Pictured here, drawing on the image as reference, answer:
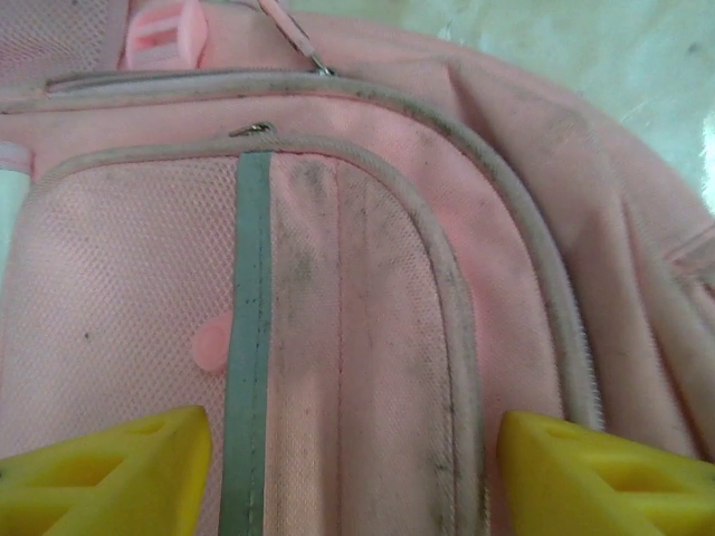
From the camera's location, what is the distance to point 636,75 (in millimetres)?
149

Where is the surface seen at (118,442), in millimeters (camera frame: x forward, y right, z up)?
(74, -39, -29)

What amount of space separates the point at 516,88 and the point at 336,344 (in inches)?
3.34

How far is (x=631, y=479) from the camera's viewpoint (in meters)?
0.071

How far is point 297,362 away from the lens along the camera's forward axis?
0.104 m

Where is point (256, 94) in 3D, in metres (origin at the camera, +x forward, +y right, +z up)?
(0.136, -0.029, 0.055)

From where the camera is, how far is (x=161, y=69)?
0.158m

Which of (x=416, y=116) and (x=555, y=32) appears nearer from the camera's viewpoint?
(x=416, y=116)

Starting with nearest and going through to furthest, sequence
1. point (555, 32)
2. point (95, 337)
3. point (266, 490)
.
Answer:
point (266, 490) < point (95, 337) < point (555, 32)

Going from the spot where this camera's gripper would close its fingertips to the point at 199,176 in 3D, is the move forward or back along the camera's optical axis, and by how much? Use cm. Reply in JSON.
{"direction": "forward", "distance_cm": 2.7}

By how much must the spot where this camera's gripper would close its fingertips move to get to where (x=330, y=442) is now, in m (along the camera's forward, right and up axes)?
(0.008, -0.005, -0.005)

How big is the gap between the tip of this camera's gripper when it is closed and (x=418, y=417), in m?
0.014

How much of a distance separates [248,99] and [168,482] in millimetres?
109

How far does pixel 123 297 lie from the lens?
0.121 m

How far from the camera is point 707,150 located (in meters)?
0.139

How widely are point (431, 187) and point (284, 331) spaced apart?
0.173 ft

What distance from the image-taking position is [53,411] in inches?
4.68

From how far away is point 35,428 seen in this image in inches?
4.68

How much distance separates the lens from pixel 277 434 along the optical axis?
0.100m

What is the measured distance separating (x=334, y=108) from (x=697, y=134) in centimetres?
11.7

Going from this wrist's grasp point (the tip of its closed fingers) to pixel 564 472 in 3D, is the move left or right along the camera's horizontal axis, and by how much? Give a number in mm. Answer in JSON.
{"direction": "right", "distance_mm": 32}

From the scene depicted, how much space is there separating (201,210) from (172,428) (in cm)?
6.0

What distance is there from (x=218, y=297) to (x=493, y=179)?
3.01 inches

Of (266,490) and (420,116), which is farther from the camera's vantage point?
(420,116)

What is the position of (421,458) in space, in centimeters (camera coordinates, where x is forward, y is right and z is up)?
(9.2, 1.5, -3.9)

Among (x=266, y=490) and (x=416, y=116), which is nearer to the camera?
(x=266, y=490)

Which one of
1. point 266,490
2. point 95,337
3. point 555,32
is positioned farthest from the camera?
point 555,32
